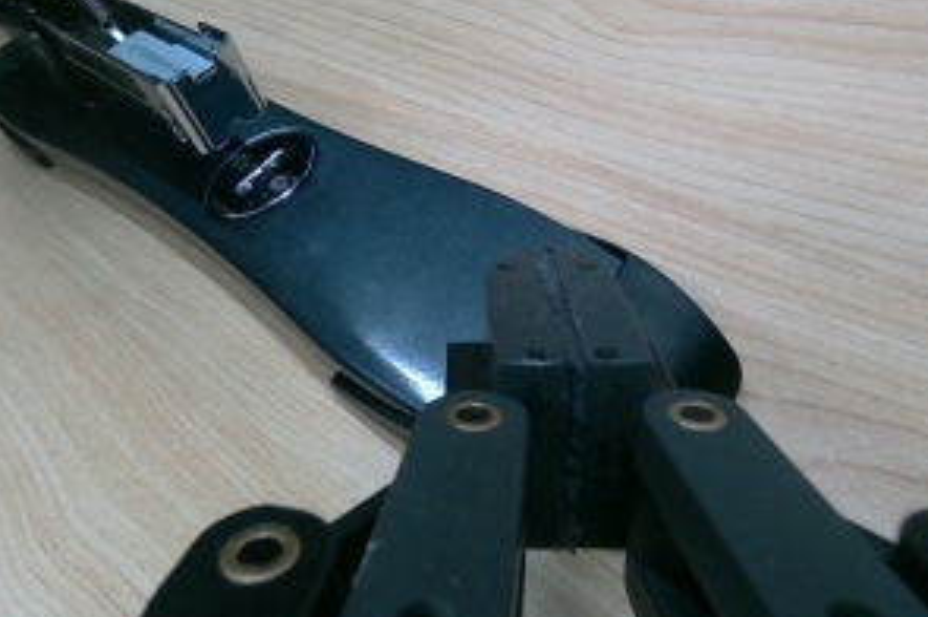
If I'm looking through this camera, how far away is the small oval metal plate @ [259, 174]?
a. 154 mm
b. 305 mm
a. 154 mm
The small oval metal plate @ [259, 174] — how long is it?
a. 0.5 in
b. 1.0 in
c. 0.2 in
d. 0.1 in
b. 1.0 in
